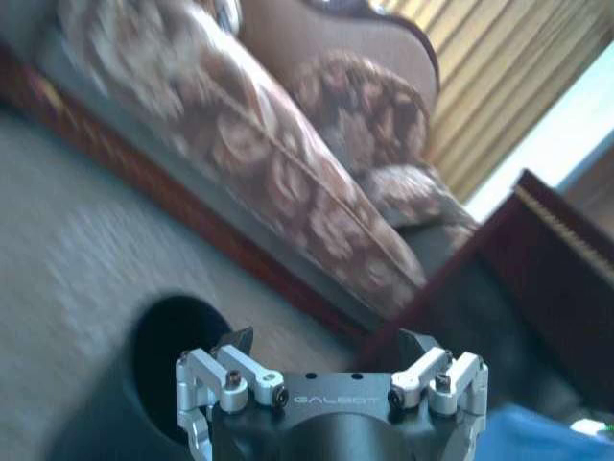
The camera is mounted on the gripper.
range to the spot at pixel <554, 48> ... 102.7 in.
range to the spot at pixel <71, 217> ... 30.1 in.
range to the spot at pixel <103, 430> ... 16.6 in.
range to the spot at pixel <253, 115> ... 31.4 in.
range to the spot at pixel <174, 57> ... 27.3 in.
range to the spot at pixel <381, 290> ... 44.7 in.
